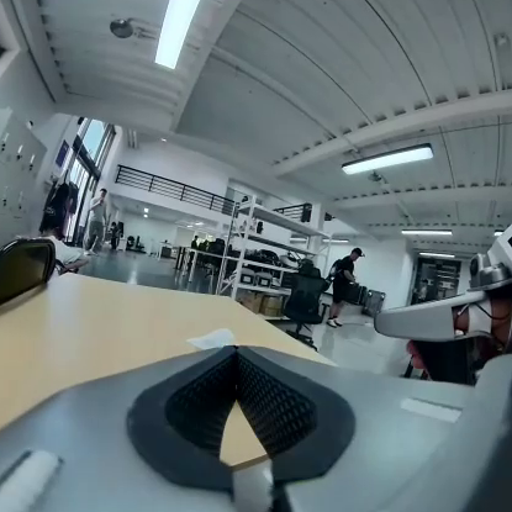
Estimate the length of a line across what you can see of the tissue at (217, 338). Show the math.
True size ≈ 8.8 cm
Edges: (191, 345), (232, 335)
Size in pixels = √((232 - 191)² + (345 - 335)²) = 42 px
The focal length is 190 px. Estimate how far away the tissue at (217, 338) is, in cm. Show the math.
Depth = focal length × true size / size in pixels = 190 × 8.8 / 42 = 39.8 cm
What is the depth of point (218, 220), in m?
5.035
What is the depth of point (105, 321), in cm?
47.3
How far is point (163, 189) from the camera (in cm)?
442.6
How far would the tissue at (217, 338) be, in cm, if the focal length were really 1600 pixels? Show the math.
Depth = focal length × true size / size in pixels = 1600 × 8.8 / 42 = 335.2 cm
